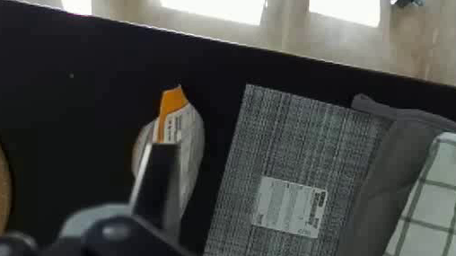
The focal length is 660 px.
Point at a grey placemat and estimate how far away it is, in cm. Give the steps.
Location: (306, 140)
Opposite edges: (224, 173), (345, 216)
Size in pixels = sqrt((345 - 224)^2 + (216 - 173)^2) = 128 px
True size ≈ 11.4 cm
Distance from the camera = focal length * true size / size in pixels = 660 * 11.4 / 128 = 58.8 cm
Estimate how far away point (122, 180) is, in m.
0.578
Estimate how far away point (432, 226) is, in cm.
55.8
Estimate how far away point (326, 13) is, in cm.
145.6
